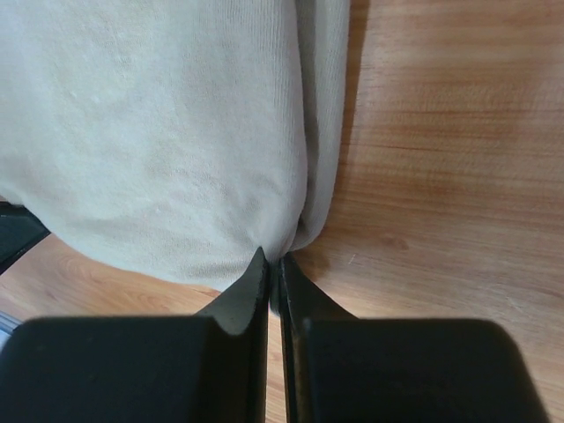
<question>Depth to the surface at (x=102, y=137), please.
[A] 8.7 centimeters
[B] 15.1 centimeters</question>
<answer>[B]</answer>
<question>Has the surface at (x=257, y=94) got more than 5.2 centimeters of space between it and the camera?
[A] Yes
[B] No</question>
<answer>[A]</answer>
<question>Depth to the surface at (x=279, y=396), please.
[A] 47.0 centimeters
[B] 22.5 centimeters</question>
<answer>[B]</answer>
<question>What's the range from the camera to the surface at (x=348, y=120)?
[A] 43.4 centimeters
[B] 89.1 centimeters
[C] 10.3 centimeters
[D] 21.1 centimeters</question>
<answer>[C]</answer>
